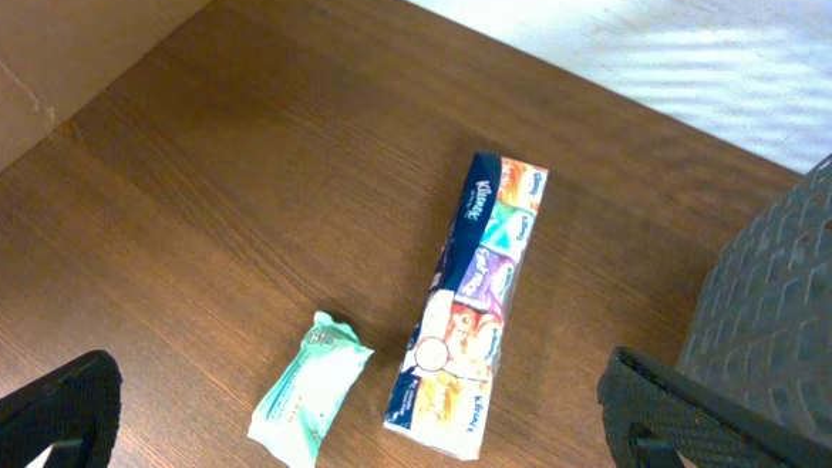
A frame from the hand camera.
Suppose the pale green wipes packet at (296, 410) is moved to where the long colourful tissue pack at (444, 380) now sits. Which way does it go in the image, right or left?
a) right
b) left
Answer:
a) right
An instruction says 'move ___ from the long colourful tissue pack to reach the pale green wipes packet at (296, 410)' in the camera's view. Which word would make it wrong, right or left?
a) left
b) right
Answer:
b) right
